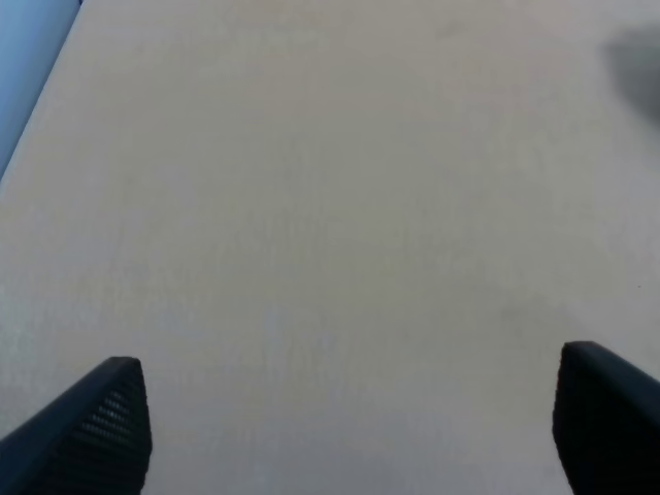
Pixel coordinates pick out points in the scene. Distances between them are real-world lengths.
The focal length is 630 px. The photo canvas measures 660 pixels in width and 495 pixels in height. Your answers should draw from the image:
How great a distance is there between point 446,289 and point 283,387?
0.122 metres

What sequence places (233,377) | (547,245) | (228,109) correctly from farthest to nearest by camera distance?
(228,109), (547,245), (233,377)

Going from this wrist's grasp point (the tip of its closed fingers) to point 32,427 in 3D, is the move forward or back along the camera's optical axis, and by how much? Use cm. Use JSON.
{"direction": "back", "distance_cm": 2.1}

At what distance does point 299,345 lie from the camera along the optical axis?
15.09 inches

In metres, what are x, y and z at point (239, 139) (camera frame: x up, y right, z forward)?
(0.083, -0.070, 0.476)

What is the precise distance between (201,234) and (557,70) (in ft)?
1.050

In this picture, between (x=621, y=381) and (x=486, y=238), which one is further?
(x=486, y=238)

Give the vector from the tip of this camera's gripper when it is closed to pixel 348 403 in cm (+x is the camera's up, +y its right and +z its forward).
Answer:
(-6.2, 0.5, 24.4)

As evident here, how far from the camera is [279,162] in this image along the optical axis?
46.4cm

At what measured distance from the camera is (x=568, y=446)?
0.406 feet

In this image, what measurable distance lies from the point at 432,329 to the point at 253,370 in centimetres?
11.3

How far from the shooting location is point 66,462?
0.108m

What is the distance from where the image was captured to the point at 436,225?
1.424 feet

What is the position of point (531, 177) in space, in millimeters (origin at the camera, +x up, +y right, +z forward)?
(52, 144, 458)

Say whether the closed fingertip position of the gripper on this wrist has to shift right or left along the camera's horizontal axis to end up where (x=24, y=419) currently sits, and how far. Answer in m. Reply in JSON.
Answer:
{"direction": "left", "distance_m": 0.050}

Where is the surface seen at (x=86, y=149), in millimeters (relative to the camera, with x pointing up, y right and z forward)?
(74, -183, 470)

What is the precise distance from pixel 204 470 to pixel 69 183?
23.2 cm

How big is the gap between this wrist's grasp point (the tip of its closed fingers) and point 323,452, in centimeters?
24.4

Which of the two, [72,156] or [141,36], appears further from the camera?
[141,36]

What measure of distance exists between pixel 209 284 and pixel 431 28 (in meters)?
0.306

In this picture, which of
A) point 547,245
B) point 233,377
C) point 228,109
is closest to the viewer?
point 233,377

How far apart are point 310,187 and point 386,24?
193mm

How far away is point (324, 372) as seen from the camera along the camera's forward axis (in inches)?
14.72

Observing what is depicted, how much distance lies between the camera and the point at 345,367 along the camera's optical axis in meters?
0.376

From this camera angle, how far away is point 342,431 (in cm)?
35.5

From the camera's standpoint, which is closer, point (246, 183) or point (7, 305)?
point (7, 305)

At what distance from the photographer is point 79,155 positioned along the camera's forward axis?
1.530ft
